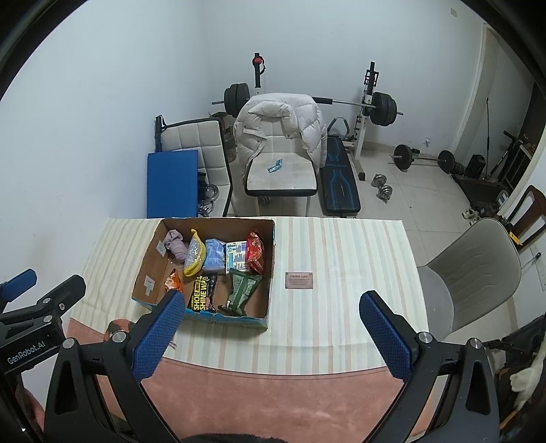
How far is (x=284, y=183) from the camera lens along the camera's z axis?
120.6 cm

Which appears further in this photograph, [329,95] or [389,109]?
[329,95]

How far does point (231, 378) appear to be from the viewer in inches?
15.51

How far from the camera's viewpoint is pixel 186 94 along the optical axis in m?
1.21

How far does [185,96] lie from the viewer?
1.21 m

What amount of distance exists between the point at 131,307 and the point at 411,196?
7.305 ft

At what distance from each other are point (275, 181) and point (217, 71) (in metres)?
1.39

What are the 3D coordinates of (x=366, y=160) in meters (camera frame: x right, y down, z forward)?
(1.032, -0.767, 2.014)

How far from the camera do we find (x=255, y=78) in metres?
1.40

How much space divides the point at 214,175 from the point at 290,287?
2.894 feet

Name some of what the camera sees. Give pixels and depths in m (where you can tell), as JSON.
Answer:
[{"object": "small brown label", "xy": [299, 280], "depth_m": 0.540}, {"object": "grey chair", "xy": [477, 269]}, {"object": "open cardboard box", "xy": [146, 272], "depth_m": 0.473}, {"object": "green pack", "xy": [243, 287], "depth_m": 0.463}, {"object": "black shoe-shine wipes pack", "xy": [204, 293], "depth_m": 0.493}]

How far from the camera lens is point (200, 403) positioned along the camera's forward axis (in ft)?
1.14

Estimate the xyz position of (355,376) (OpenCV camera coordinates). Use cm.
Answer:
(19.8, 34.3, 38.0)

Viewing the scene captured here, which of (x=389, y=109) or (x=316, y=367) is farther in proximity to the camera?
(x=389, y=109)

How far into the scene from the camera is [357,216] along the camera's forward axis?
5.150 ft

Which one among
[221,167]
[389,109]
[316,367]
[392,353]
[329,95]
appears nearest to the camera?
[392,353]

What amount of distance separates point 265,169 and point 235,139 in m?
0.33

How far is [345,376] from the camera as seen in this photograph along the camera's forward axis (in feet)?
1.26
